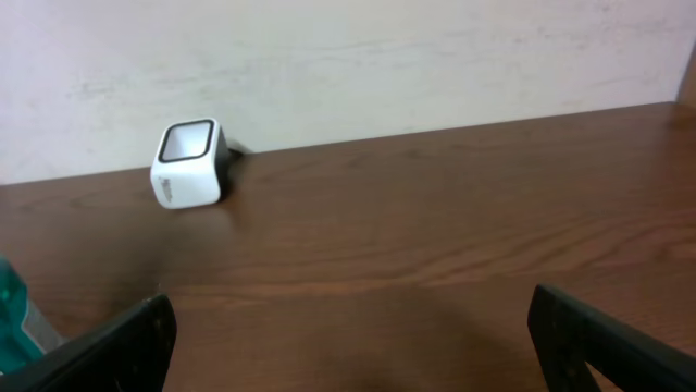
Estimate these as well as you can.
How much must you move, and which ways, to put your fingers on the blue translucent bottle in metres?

Left by 0.190 m; down by 0.095 m; forward by 0.083 m.

